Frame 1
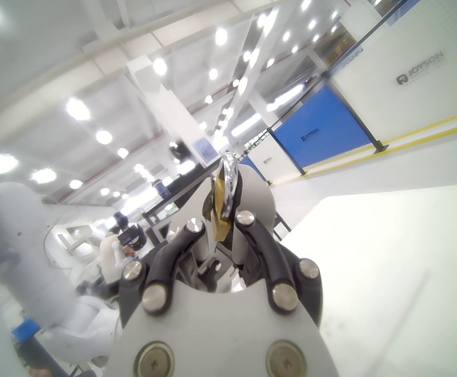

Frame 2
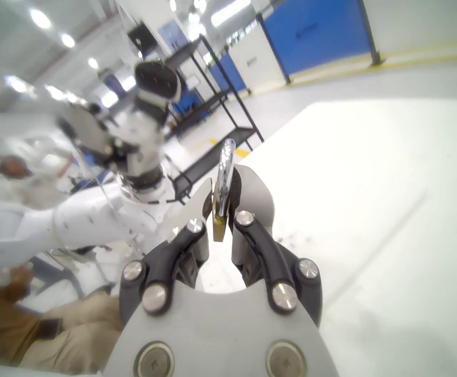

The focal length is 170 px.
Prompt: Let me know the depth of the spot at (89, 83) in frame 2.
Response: approx. 4.89m

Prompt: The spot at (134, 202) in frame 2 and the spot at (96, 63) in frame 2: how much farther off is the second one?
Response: approx. 4.37m

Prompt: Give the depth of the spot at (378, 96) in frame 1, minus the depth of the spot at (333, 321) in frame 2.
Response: 1.54m

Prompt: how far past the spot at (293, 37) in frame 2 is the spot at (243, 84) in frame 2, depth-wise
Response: approx. 1.43m

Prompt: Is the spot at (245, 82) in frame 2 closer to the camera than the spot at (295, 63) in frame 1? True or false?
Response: true

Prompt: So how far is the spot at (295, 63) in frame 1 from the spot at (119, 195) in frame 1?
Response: approx. 8.47m

